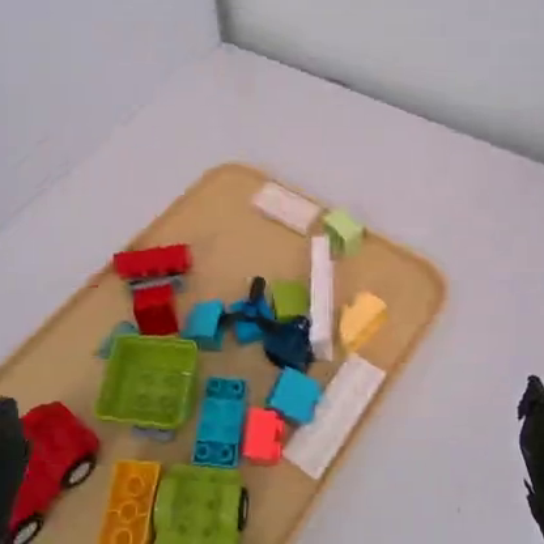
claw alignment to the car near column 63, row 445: 15 cm to the left, 22 cm down.
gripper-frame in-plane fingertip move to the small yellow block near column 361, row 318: 7 cm to the right, 16 cm down.
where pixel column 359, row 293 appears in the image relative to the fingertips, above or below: Above.
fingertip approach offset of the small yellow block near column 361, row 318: 26 cm.
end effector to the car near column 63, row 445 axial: 19 cm.
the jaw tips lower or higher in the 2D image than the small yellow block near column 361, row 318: Lower.
